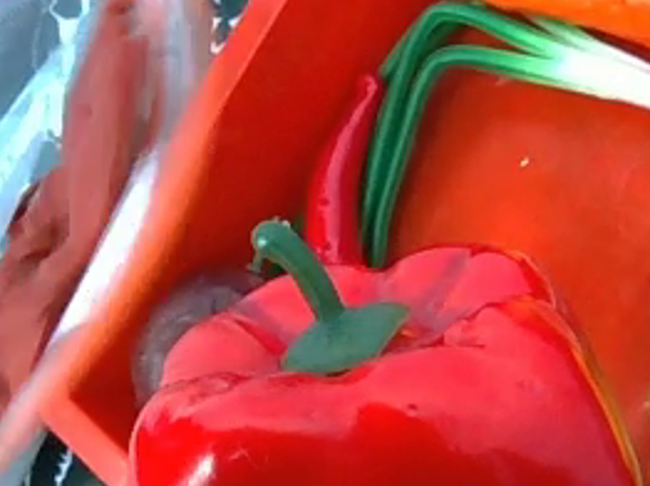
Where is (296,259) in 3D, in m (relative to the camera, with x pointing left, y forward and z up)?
(0.004, 0.139, -0.003)

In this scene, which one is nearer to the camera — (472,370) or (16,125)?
(472,370)

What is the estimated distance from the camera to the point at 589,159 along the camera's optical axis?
0.342m

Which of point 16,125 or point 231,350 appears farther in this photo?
point 16,125

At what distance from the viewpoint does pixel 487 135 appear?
1.190ft

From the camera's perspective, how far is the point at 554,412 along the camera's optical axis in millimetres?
119

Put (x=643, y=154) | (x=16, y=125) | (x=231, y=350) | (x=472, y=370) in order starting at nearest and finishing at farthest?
(x=472, y=370)
(x=231, y=350)
(x=643, y=154)
(x=16, y=125)

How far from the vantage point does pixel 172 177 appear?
33.6 centimetres

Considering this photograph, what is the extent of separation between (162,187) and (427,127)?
0.103m

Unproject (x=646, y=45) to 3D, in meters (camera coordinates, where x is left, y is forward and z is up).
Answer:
(-0.107, 0.325, 0.065)

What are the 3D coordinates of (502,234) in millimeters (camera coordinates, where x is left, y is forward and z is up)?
(-64, 352, 3)

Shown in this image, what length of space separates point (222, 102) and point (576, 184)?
0.124m

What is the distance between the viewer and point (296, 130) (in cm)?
35.8

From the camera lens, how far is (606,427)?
4.87 inches

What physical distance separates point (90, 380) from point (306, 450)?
247 mm

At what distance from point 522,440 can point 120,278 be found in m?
0.242

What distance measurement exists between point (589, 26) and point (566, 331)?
0.216 meters

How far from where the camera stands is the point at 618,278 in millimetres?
328

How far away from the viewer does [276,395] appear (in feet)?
0.389

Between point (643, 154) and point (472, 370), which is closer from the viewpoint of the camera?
point (472, 370)

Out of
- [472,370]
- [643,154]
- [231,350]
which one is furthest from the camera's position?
[643,154]

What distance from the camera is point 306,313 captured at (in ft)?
0.471

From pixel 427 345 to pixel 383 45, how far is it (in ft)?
0.836
